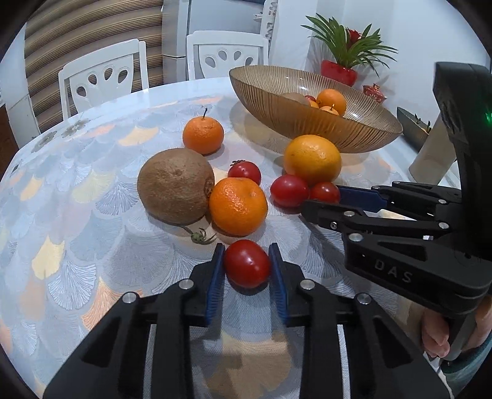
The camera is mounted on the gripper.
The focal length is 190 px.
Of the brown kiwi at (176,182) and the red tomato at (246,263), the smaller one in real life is the red tomato.
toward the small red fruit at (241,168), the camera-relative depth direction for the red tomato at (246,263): farther
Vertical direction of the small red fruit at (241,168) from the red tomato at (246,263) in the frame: up
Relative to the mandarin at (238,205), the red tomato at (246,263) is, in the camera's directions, 0.005 m right, 0.032 m down and 0.016 m back.
